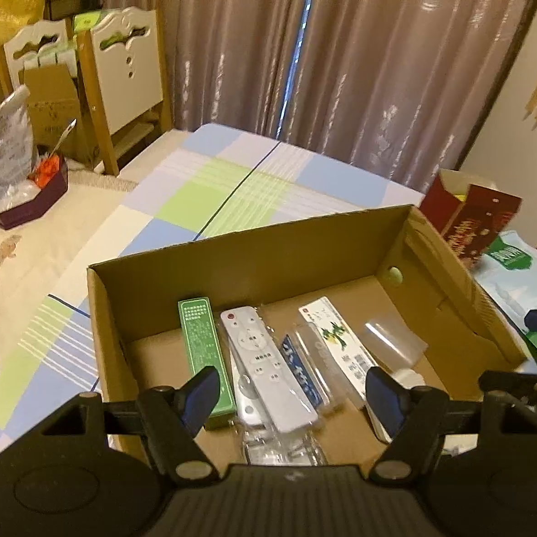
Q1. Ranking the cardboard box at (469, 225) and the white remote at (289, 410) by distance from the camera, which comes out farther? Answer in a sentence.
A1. The cardboard box is further away.

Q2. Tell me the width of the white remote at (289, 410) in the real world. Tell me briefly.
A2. Just about 0.037m.

